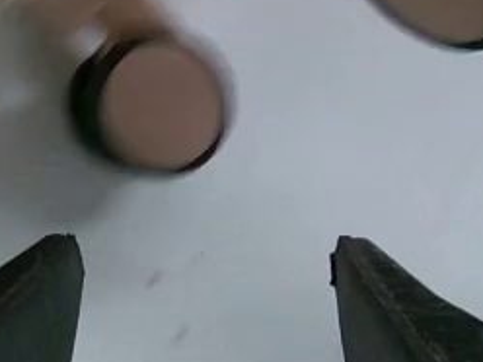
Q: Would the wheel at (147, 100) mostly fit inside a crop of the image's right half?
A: No.
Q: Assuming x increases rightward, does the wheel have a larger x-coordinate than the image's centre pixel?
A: No.
